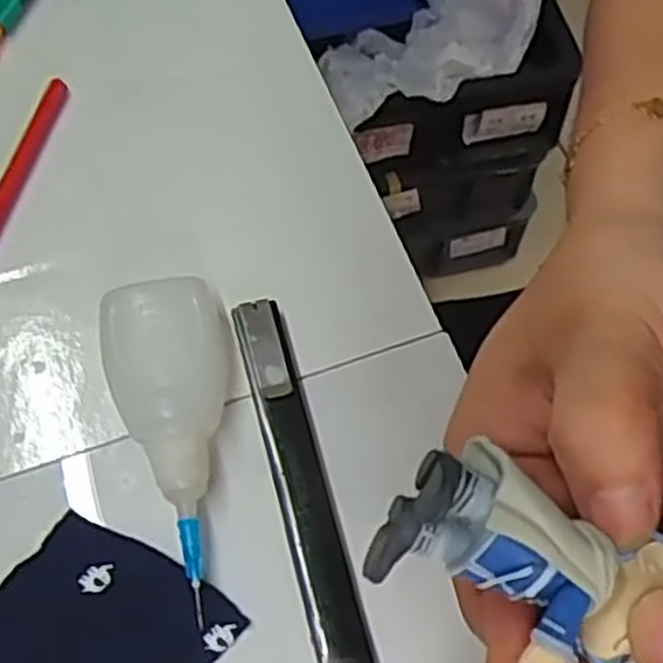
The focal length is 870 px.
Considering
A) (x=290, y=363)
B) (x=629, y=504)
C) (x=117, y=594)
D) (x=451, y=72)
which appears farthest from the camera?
(x=451, y=72)

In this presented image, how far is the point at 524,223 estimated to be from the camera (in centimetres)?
114.0

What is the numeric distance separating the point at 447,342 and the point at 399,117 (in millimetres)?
630

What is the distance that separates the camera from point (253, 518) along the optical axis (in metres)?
0.26

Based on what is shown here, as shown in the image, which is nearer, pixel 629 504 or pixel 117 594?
pixel 629 504

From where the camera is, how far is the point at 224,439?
10.62 inches

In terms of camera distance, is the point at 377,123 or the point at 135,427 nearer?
the point at 135,427

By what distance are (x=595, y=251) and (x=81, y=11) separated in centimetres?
24.0

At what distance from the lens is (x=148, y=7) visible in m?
0.35

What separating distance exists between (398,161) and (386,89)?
0.12 m

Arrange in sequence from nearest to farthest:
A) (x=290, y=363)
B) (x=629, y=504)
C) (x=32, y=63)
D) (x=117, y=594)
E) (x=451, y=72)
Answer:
(x=629, y=504) < (x=117, y=594) < (x=290, y=363) < (x=32, y=63) < (x=451, y=72)

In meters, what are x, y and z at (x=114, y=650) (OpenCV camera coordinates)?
(-0.060, 0.089, 0.239)

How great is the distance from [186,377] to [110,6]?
175mm

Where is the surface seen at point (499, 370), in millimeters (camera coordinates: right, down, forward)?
(38, 9, 194)

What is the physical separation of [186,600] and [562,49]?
75.3cm

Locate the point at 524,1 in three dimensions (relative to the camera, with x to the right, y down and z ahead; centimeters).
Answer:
(18.5, -31.4, 84.2)

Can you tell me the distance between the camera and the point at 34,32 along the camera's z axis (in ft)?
1.11

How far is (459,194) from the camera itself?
1.01m

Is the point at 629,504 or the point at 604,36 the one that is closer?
the point at 629,504

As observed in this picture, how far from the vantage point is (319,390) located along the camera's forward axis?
0.912 feet

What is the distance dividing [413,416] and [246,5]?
0.19 meters

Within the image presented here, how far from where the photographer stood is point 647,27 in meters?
0.29

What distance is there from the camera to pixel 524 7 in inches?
33.38
